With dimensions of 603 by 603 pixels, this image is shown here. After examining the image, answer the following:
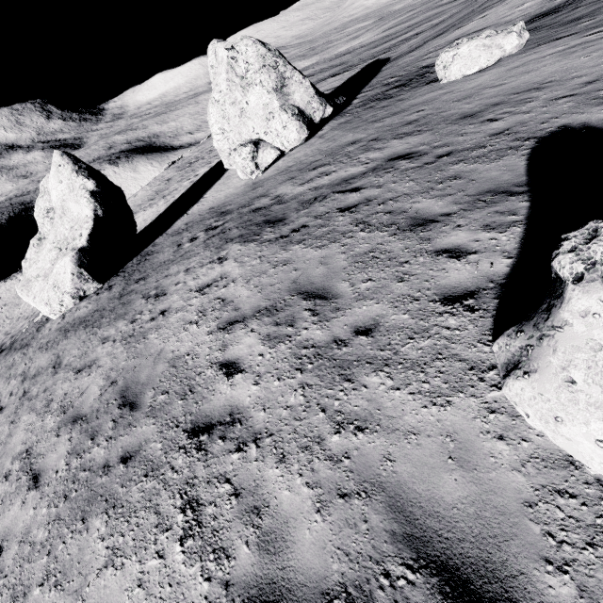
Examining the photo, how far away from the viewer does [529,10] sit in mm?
16875

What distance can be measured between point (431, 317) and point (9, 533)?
23.6 feet

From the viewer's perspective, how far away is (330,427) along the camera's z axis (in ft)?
11.7

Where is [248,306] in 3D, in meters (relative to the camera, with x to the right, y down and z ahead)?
(-1.07, 0.10, 6.05)

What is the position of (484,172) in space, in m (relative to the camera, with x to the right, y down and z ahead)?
(3.82, -2.68, 6.29)

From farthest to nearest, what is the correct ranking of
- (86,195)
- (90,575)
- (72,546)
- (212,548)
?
(86,195) > (72,546) > (90,575) > (212,548)

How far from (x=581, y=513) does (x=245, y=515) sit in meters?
2.99

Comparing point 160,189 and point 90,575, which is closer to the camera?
point 90,575

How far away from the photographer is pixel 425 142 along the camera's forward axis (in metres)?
8.72

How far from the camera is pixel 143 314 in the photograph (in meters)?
8.70

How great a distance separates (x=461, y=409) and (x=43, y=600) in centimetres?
533

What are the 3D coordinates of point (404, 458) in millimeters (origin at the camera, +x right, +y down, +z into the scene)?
(1042, 1584, 3045)

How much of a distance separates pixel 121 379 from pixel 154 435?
2.49 meters

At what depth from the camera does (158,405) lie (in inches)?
208

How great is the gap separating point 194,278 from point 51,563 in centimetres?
612

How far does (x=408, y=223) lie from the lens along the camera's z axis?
5992mm

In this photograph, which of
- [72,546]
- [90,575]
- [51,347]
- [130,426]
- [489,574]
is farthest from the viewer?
[51,347]

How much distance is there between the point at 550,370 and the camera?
2631 millimetres

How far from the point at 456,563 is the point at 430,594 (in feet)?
1.00

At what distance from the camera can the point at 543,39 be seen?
1188 cm

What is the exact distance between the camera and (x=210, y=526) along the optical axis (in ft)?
10.9

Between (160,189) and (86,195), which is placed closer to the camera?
(86,195)

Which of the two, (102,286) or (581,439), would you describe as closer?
(581,439)
